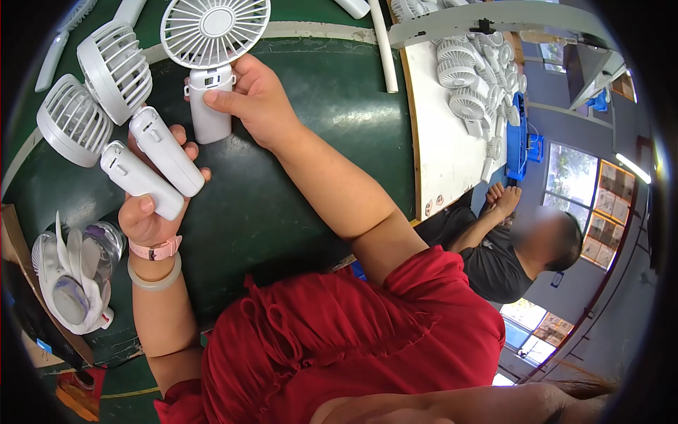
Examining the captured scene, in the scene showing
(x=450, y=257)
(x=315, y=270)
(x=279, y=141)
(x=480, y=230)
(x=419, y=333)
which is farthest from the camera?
(x=480, y=230)

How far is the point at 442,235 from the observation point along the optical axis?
74.3cm

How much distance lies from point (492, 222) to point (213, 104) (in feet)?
2.70

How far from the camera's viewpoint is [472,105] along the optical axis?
35.5 cm

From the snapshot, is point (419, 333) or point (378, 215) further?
point (378, 215)

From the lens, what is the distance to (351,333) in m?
0.19

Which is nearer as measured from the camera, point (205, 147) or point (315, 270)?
point (205, 147)

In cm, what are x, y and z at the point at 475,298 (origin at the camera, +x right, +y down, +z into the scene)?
(15.2, 8.4, 18.3)

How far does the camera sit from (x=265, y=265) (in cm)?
32.6

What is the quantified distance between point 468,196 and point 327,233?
839 mm

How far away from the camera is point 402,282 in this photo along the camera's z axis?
224mm

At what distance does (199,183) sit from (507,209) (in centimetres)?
84.8

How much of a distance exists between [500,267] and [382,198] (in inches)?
22.54

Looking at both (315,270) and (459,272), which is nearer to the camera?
(459,272)

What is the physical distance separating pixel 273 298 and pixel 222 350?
84 mm

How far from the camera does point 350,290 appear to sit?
231 millimetres

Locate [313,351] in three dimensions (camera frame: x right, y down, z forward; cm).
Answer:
(-1.8, 12.7, 18.0)

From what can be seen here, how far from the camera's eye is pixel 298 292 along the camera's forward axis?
226mm

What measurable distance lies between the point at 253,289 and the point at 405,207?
14.13 inches

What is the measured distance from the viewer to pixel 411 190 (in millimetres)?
449

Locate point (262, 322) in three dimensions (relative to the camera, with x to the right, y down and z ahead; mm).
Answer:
(-72, 107, 199)

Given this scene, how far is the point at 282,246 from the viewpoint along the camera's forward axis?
327mm

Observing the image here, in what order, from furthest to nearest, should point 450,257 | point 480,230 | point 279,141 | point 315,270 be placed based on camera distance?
point 480,230, point 315,270, point 450,257, point 279,141
